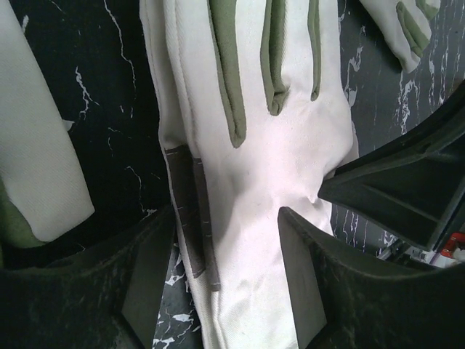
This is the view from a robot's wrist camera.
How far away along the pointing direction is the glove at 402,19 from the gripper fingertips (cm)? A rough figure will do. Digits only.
21

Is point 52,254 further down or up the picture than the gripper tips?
Down

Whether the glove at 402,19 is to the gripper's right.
Yes

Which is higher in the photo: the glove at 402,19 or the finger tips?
The glove at 402,19

